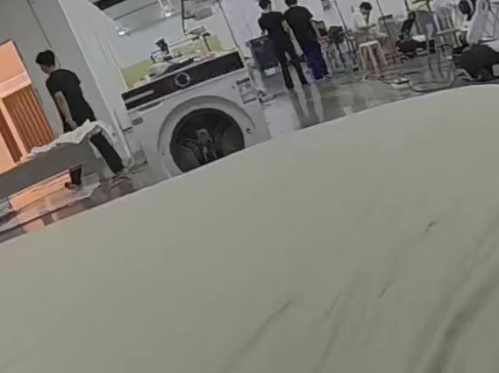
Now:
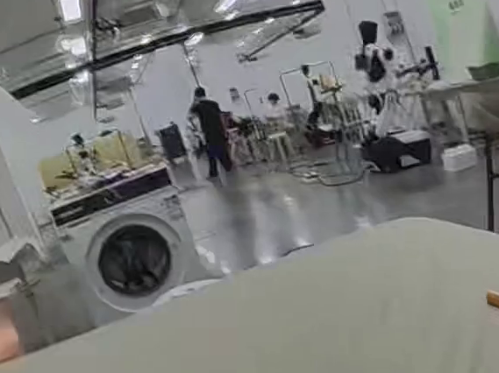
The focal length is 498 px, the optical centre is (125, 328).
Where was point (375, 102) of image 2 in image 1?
[466, 9]
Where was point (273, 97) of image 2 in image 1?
[364, 6]
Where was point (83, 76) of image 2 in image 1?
out of view
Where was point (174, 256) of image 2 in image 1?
[247, 139]
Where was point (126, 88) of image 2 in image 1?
out of view
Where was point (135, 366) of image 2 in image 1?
[177, 203]
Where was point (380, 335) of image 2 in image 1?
[423, 161]
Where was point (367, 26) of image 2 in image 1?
out of view
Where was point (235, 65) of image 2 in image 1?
out of view
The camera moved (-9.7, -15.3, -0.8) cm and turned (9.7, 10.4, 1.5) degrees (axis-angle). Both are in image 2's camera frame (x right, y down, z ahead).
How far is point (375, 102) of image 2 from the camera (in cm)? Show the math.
Match in image 1: (466, 9)
Lens distortion: too large to triangulate
Estimated depth ~ 445.5 cm
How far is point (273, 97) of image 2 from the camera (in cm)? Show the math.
Match in image 1: (364, 6)
Lens distortion: too large to triangulate
Estimated depth ~ 788.3 cm
